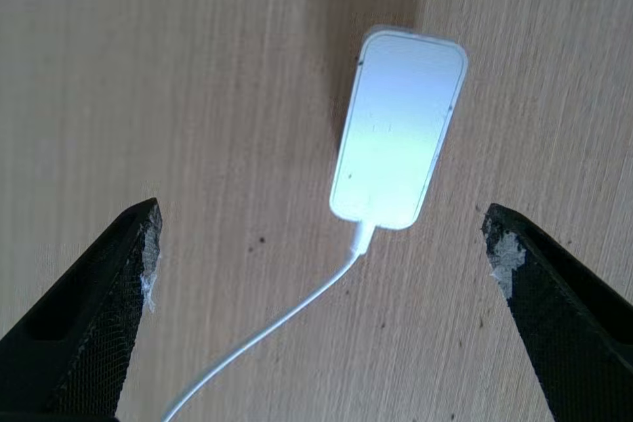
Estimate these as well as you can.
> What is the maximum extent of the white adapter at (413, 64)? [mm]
55 millimeters.
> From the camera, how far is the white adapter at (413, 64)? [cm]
11.2 centimeters.
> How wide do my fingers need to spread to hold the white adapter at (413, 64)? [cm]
2.8 centimeters.
